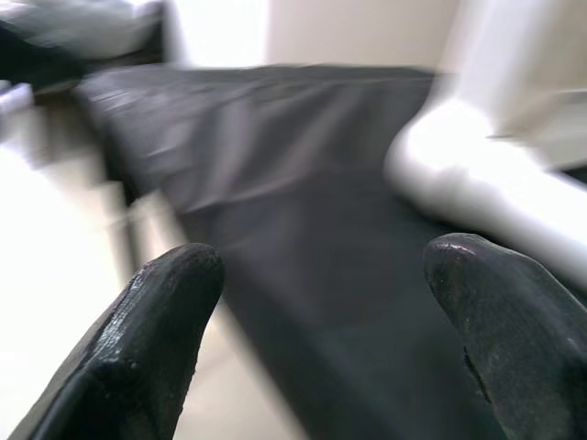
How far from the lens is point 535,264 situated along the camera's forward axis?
7.1 centimetres

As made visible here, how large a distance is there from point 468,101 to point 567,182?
0.068 meters

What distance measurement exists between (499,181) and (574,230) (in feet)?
0.132

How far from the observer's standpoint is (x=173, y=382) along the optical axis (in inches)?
2.79

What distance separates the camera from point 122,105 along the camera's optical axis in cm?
33.4

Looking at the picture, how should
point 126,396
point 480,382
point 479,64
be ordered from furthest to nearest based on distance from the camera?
point 479,64 → point 480,382 → point 126,396

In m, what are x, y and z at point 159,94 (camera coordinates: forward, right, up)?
(0.335, -0.122, 0.110)

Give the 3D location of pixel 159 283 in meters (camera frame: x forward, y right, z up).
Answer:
(0.073, -0.027, -0.014)

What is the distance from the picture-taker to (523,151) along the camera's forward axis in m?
0.185

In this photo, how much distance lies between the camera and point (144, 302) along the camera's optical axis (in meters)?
0.068

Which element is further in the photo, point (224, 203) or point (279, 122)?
point (279, 122)

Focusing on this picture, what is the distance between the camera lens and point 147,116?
1.008 ft

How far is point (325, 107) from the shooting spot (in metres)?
0.352

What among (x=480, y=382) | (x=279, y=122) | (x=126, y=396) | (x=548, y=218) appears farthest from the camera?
(x=279, y=122)

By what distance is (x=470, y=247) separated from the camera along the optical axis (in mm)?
84

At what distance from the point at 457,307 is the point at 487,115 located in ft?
0.538

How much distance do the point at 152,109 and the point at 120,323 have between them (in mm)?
287

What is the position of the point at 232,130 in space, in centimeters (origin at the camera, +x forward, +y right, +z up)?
(27.8, -4.5, 6.4)

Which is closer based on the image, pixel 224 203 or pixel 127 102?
pixel 224 203

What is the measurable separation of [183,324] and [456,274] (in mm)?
62

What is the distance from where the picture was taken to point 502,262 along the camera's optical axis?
0.074 m

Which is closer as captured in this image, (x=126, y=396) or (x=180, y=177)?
(x=126, y=396)
